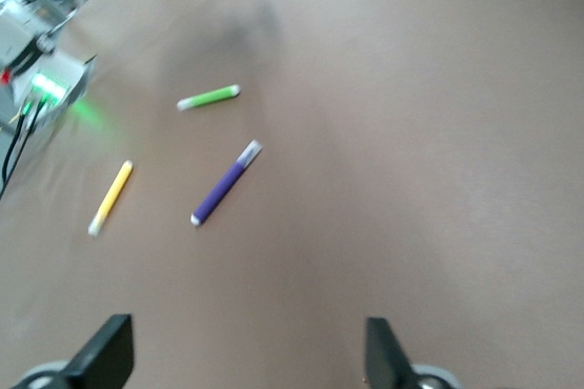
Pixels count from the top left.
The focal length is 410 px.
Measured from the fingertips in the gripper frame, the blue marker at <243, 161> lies 1.3 inches to the left, 1.6 inches up and 14.9 inches forward.
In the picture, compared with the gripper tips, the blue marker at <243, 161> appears higher.
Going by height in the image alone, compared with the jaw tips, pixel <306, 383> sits lower.
